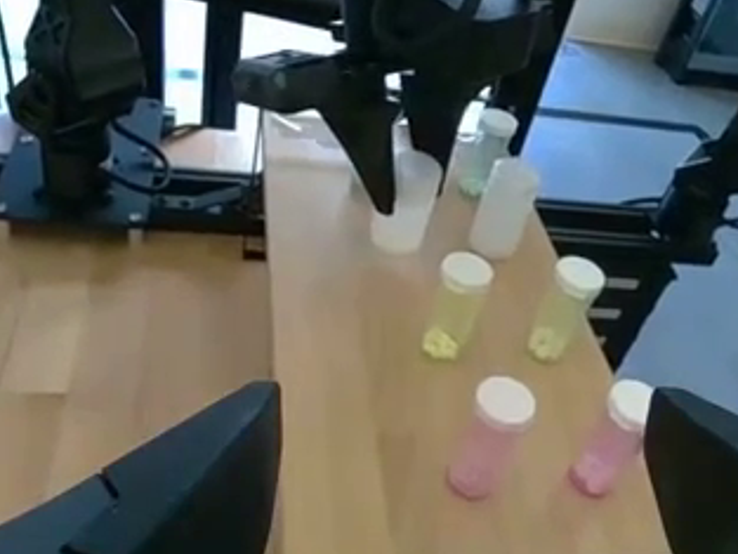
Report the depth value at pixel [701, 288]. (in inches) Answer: ~90.4 inches.
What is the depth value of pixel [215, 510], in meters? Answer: ~0.079 meters.
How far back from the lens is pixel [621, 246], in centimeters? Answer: ~78.4 centimeters.
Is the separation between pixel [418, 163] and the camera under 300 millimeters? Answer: No.
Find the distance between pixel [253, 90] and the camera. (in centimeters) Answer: ~36.3 centimeters.
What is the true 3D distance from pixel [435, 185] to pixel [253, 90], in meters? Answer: ~0.130 meters.
